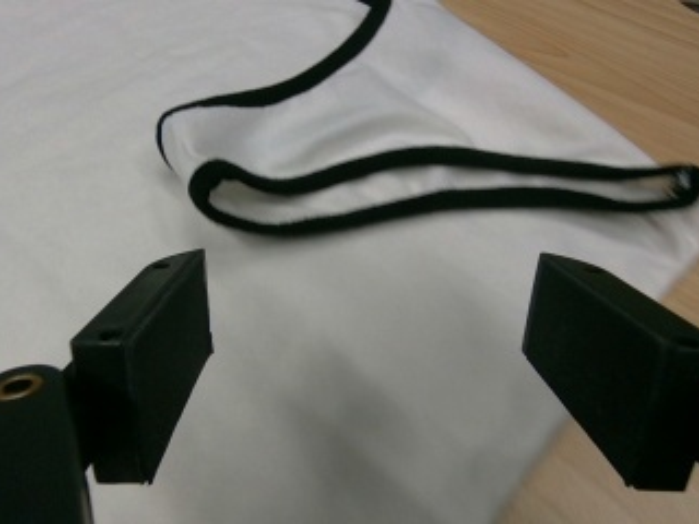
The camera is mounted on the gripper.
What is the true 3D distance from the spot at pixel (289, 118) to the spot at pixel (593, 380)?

about 0.152 meters

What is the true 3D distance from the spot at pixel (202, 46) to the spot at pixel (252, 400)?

about 0.170 meters

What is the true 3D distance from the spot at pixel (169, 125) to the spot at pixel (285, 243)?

about 0.071 meters

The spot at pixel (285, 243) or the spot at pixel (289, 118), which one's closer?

the spot at pixel (285, 243)

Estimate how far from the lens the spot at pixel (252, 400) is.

about 0.133 meters

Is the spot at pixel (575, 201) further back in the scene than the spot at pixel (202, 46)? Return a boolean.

false

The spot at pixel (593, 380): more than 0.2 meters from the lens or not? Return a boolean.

false

